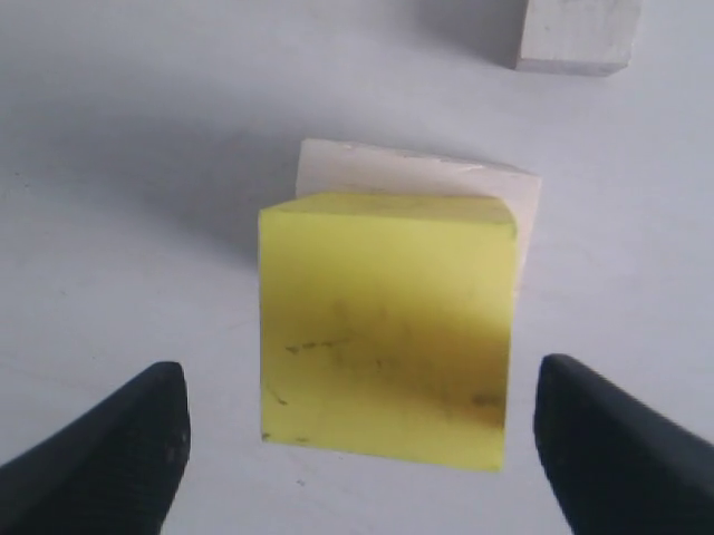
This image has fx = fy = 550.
vertical offset, wrist-cam image, gripper line to the yellow cube
Answer:
0.020 m up.
What's the forward offset of the yellow cube from the fingertips along the tool axis?
Answer:
0.015 m.
